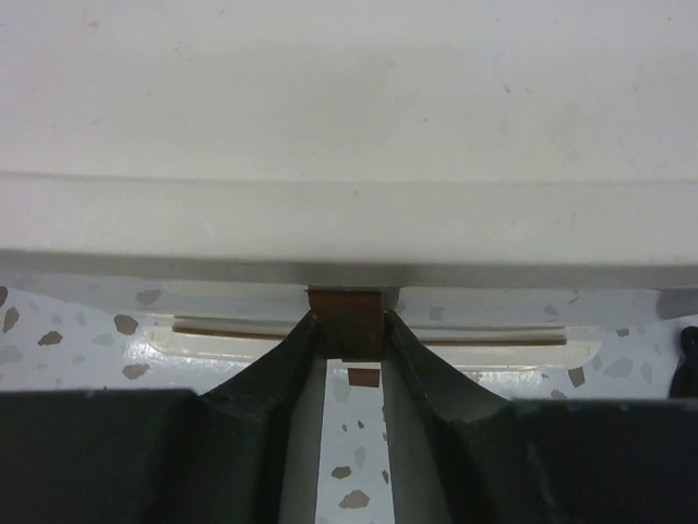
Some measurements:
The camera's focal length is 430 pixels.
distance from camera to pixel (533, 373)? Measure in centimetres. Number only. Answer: 31.2
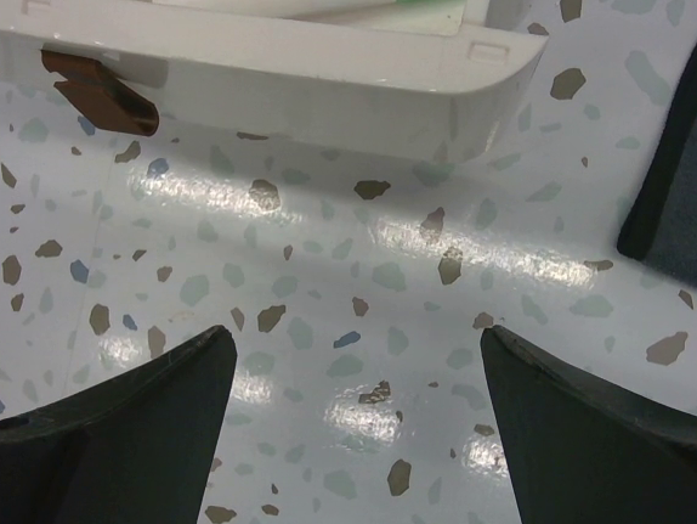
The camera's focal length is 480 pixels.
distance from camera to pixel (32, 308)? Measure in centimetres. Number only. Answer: 30.6
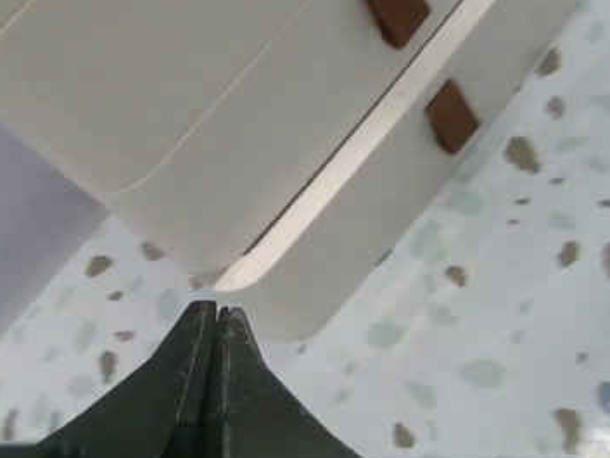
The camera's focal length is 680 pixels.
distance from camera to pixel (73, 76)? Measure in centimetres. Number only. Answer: 19.4
